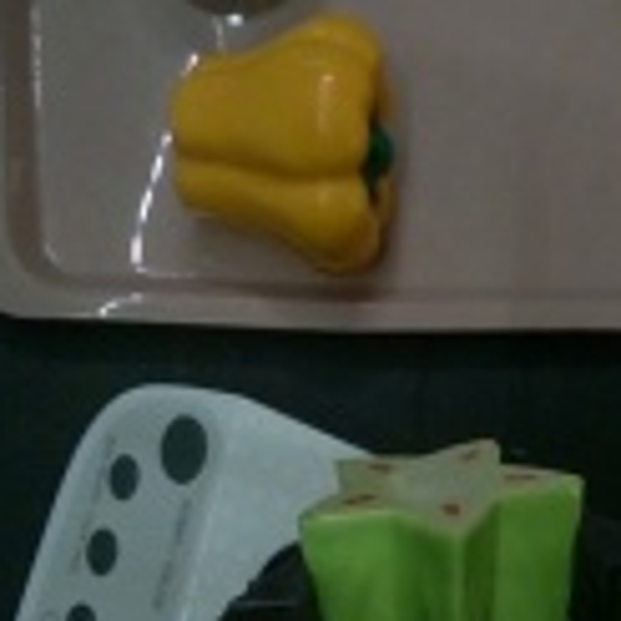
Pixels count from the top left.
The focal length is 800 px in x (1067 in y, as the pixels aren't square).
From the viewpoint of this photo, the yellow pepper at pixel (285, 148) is 217 mm away.
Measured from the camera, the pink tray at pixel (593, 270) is 254 mm away.
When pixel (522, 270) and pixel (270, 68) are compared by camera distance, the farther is pixel (522, 270).
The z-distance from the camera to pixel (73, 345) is 252 mm.
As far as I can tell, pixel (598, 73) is 266 mm from the camera.
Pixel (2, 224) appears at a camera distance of 248 mm.
